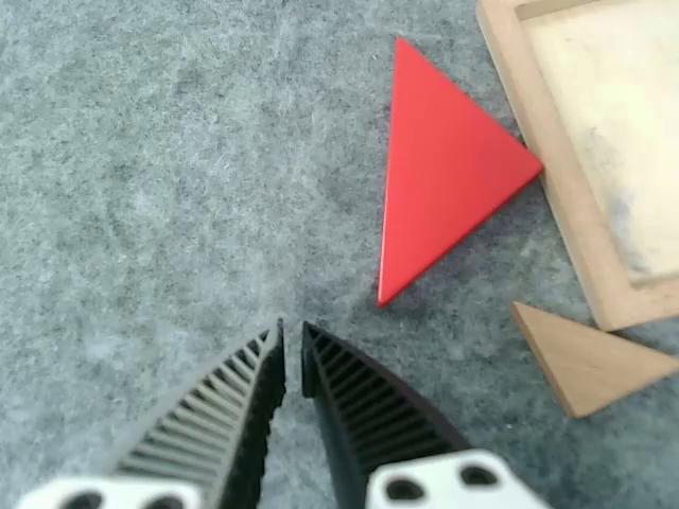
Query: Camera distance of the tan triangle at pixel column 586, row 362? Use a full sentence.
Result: Seen from the camera, the tan triangle at pixel column 586, row 362 lies at a depth of 13.3 centimeters.
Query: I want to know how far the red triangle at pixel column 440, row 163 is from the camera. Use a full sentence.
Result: The z-distance from the camera to the red triangle at pixel column 440, row 163 is 15.1 centimeters.
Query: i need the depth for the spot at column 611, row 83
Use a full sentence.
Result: The picture puts the spot at column 611, row 83 at a depth of 15.8 centimeters.
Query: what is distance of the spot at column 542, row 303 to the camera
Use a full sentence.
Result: The spot at column 542, row 303 has a depth from the camera of 14.4 centimeters.
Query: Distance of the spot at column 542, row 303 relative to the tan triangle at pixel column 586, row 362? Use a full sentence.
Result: The actual distance between the tan triangle at pixel column 586, row 362 and the spot at column 542, row 303 is close to 2.0 centimeters.
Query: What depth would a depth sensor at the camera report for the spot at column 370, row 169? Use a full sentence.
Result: From the look of it, the spot at column 370, row 169 is 16.2 centimeters from the camera.
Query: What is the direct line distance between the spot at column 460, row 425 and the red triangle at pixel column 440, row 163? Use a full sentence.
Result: Taking depth into account, the spot at column 460, row 425 and the red triangle at pixel column 440, row 163 are 7.9 centimeters apart.
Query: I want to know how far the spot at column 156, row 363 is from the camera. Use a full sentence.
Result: The camera is separated from the spot at column 156, row 363 by 15.2 centimeters.
